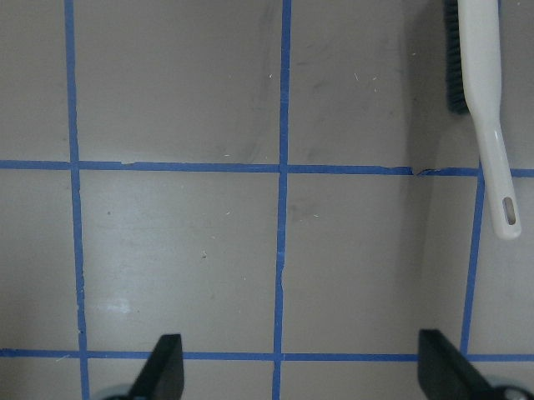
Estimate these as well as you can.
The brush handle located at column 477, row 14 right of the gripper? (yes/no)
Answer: yes
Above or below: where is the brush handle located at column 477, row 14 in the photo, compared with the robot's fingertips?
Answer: above
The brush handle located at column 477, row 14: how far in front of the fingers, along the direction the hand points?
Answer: roughly 9.9 inches
